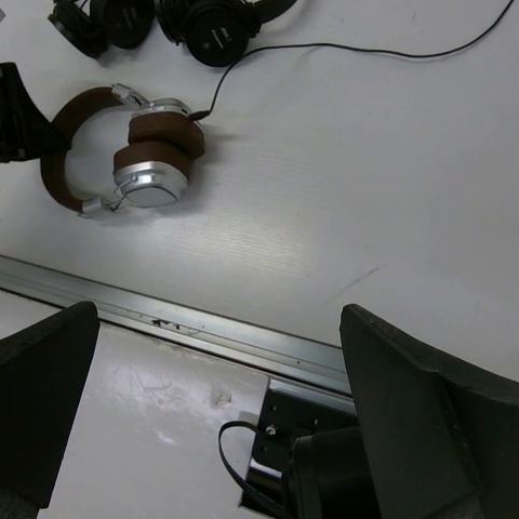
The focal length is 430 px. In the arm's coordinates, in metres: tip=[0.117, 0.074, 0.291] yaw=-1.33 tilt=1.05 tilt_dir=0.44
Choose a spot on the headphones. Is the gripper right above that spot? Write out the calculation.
Headphones: pixel (150, 168)
Where the gripper would land: (323, 316)
Offset right in the picture ~ -0.153 m
Offset up in the picture ~ 0.143 m
Picture right, in the arm's axes = (cos(yaw), sin(yaw)) = (cos(-1.33), sin(-1.33)) = (0.238, -0.971)
Picture up, in the arm's axes = (-sin(yaw), cos(yaw)) = (0.971, 0.238)
Move = offset right * picture right + offset up * picture up = -0.153 * (0.238, -0.971) + 0.143 * (0.971, 0.238) = (0.102, 0.183) m
Target = tip + move = (0.117, 0.074) + (0.102, 0.183) = (0.219, 0.257) m
Length of the move = sqrt(0.102**2 + 0.183**2) = 0.210 m
Lined up (within 0.02 m)? 0.210 >= 0.02, so no
